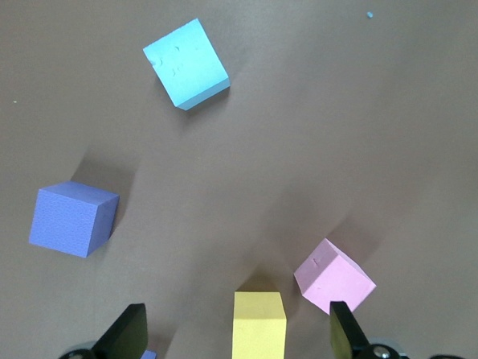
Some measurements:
[request] Split the photo with one vertical cut so the purple block near (74,212) and the pink block near (329,277) land in different parts: is the pink block near (329,277) in the left or right part?
[reply] Right.
[request] Which direction, right or left from the camera's perspective, does the purple block near (74,212) travel if someone pushes it directly toward the pink block near (329,277)?
[reply] Right.
